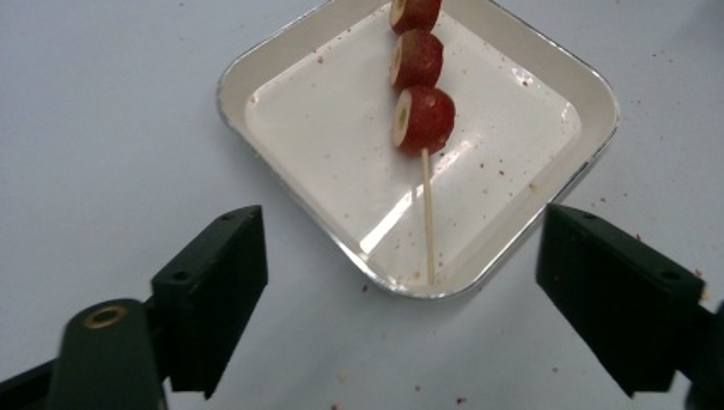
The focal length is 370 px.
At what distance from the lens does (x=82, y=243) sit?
0.526 feet

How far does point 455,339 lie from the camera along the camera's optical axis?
0.148m

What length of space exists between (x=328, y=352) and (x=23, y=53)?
0.752 ft

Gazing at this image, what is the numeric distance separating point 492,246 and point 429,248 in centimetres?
2.6

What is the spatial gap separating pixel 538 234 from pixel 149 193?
179 mm

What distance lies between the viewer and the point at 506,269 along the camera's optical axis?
159 mm

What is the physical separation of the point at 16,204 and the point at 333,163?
145mm

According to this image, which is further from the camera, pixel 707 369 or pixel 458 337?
pixel 458 337

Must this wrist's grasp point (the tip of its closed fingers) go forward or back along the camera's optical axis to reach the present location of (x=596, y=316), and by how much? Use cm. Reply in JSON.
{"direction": "back", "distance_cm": 3.4}

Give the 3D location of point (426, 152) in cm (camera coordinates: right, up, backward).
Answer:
(2.8, 2.3, -16.5)

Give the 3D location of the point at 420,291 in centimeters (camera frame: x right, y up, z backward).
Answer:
(2.2, -3.3, -14.2)

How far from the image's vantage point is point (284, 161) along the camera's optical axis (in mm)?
175

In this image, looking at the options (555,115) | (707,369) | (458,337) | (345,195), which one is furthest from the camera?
(555,115)

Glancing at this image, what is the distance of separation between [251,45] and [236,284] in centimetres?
16.9

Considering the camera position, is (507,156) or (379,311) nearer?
(379,311)

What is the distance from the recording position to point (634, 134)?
189 millimetres

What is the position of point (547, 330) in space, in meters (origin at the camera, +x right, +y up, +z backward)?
(0.075, -0.051, -0.149)

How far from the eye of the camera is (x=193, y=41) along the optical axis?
20.7 cm

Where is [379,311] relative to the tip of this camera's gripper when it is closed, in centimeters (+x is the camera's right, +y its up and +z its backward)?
(-0.2, -3.6, -3.8)

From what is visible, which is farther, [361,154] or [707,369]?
[361,154]

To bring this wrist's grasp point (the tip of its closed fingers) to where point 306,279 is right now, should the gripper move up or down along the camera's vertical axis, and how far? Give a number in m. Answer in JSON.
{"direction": "down", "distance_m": 0.024}

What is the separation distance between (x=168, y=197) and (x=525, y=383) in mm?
170

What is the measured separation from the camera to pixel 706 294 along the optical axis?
156mm

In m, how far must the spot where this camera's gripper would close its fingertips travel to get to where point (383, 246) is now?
0.047

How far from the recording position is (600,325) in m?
0.078

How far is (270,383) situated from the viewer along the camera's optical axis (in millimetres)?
140

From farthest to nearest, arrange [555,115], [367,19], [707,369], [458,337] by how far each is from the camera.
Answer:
[367,19], [555,115], [458,337], [707,369]
